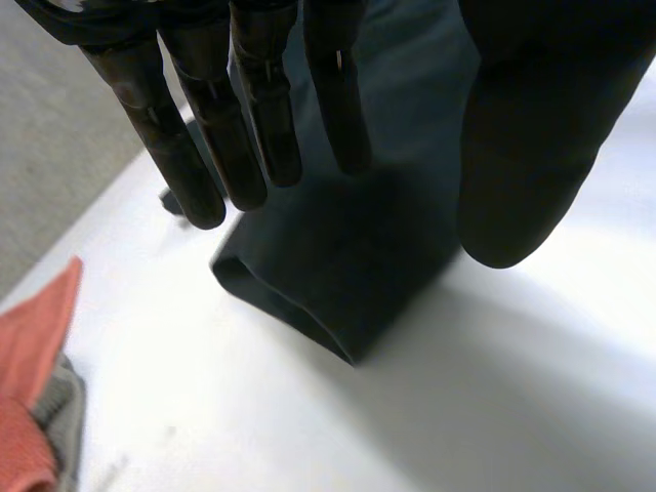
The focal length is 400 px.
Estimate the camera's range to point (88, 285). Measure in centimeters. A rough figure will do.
45 cm
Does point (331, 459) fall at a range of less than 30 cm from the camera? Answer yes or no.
Yes
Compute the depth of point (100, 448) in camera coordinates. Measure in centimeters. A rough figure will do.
26 cm
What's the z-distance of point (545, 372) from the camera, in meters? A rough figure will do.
0.14 m
